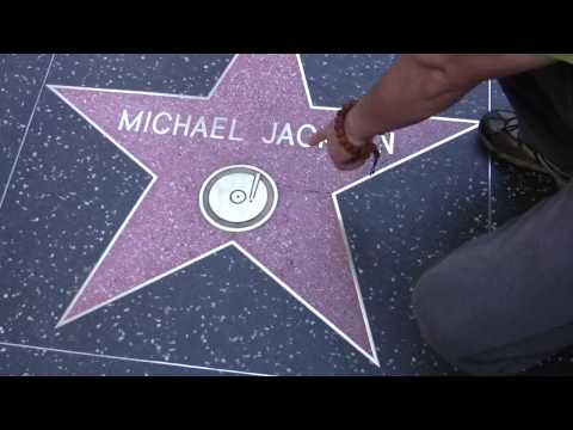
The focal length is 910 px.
Query: Distance of the pink terrazzo star from the lens?
Result: 5.0 feet
Query: how long is the pink terrazzo star actually, not in the image
Result: 2.3 feet
Query: how long the beaded bracelet in real life
Result: 0.3 feet
